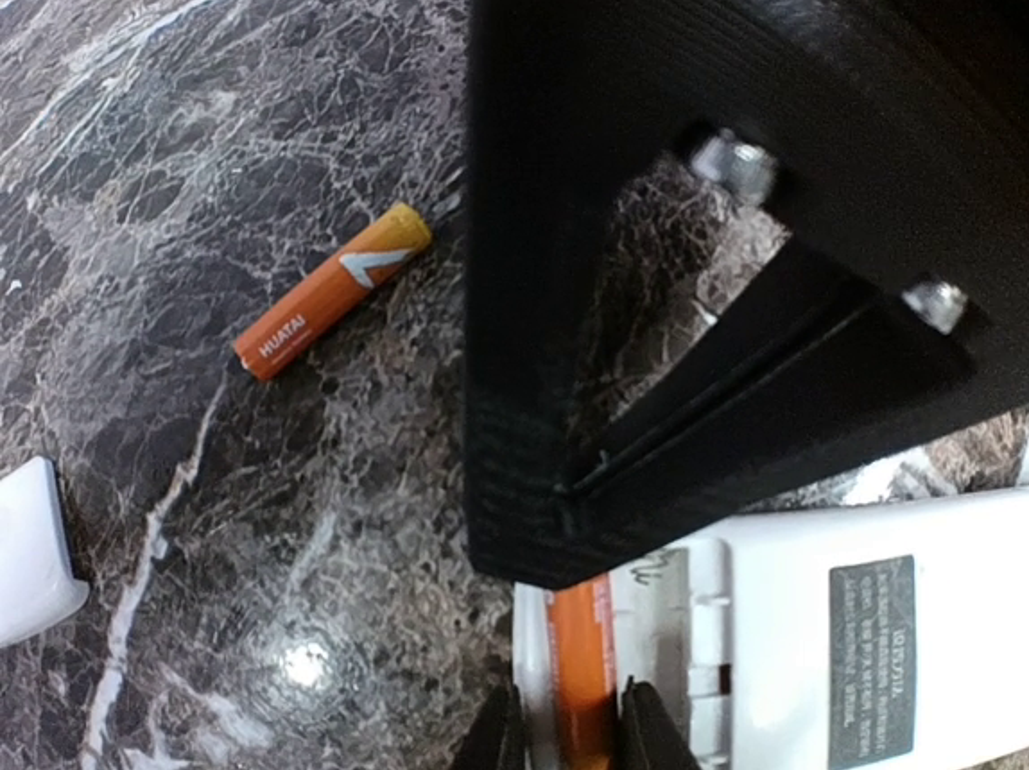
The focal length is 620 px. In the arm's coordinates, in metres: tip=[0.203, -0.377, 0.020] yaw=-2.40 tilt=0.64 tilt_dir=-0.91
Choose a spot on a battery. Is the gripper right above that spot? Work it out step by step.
Battery: at (397, 239)
Where the gripper would land: (570, 694)
Offset right in the picture ≈ -0.031 m
Offset up in the picture ≈ 0.083 m
Picture right, in the arm's axes = (cos(yaw), sin(yaw)) = (cos(-2.40), sin(-2.40)) = (-0.737, -0.675)
Picture up, in the arm's axes = (-sin(yaw), cos(yaw)) = (0.675, -0.737)
Move = offset right × picture right + offset up × picture up = -0.031 × (-0.737, -0.675) + 0.083 × (0.675, -0.737) = (0.079, -0.040) m
New position = tip + move = (0.203, -0.377) + (0.079, -0.040) = (0.282, -0.417) m
Distance to move = √(0.079² + (-0.040)²) = 0.089 m
Lined up (within 0.02 m)? 0.089 ≥ 0.02, so no
